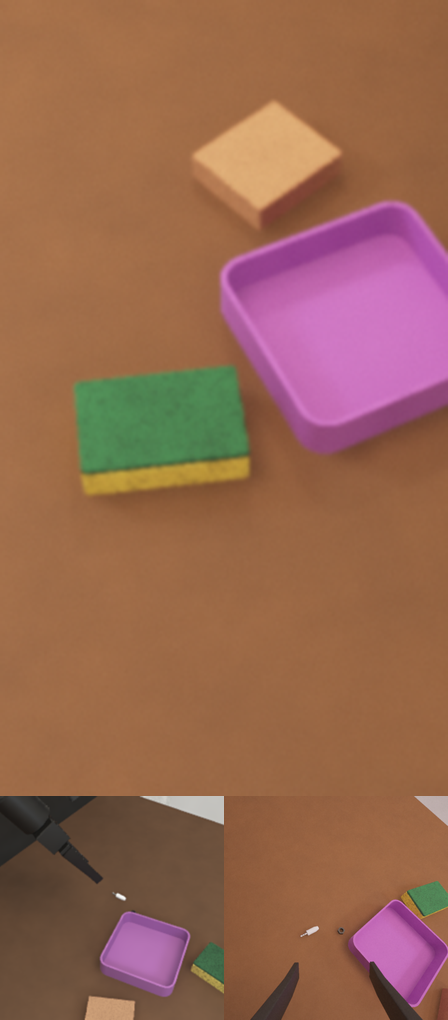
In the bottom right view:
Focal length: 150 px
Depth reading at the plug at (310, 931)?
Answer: 29 centimeters from the camera.
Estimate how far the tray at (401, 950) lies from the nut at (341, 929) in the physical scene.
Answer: Looks like 13 centimeters.
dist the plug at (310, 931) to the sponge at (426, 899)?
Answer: Around 28 centimeters, point to point.
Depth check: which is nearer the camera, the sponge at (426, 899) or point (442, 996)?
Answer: That's point (442, 996).
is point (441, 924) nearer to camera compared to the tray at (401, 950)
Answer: Nope
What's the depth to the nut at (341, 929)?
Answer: Estimated at 31 centimeters.
